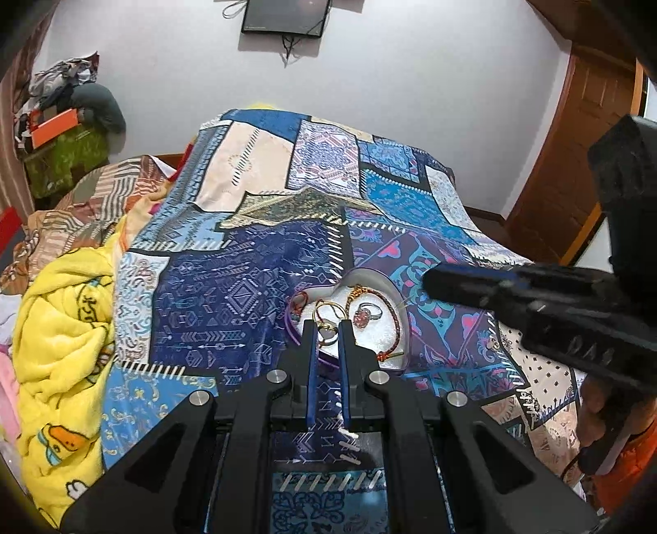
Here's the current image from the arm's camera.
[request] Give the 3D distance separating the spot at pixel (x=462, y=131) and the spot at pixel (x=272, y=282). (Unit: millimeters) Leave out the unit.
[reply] 1744
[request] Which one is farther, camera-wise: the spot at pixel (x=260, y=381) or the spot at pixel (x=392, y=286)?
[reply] spot at pixel (x=392, y=286)
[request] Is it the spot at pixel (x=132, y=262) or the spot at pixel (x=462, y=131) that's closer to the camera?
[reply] spot at pixel (x=132, y=262)
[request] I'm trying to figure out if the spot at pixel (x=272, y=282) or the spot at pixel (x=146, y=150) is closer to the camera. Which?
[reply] spot at pixel (x=272, y=282)
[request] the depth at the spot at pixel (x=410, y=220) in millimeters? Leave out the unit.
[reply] 492
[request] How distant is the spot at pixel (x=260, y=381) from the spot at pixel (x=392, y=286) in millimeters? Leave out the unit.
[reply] 162
